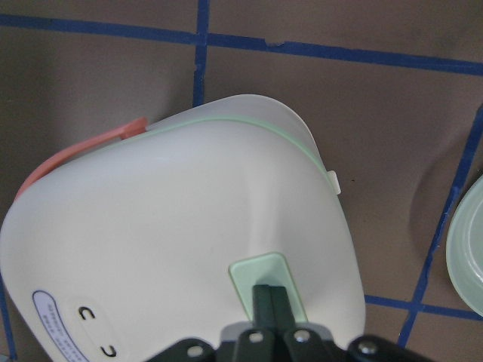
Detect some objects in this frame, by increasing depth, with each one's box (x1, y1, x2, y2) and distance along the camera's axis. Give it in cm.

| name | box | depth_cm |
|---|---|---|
| white plastic container | [0, 95, 365, 362] | 15.8 |
| pale green plate | [446, 177, 483, 316] | 31.5 |

